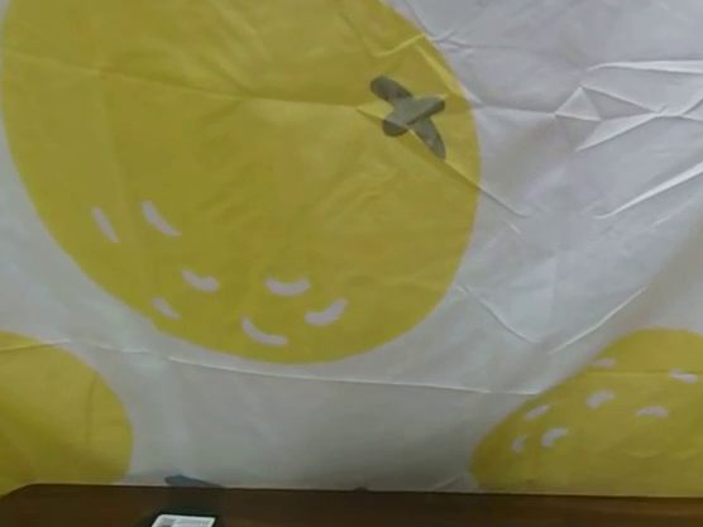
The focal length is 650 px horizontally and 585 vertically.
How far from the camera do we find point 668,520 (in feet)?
1.88

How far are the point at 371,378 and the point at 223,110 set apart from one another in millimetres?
250

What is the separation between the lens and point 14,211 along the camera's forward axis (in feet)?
1.71

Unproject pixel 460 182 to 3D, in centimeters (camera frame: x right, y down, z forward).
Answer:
(7.4, -6.1, 44.5)

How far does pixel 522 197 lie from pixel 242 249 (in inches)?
7.95

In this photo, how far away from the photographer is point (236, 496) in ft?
2.18

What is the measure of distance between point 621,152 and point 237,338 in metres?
0.33

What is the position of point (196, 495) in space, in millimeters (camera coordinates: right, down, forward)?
(-159, 265, 677)

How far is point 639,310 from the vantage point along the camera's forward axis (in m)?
0.48

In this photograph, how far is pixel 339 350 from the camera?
52.1cm

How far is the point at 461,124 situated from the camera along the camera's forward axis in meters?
0.42

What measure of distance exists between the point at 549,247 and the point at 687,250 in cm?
10.3

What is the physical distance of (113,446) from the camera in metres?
0.64

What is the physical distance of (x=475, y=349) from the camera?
0.51m

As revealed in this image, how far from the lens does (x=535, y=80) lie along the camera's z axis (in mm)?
413

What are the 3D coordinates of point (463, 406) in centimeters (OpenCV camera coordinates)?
(9.6, 13.6, 54.5)

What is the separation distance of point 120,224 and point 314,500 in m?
0.36
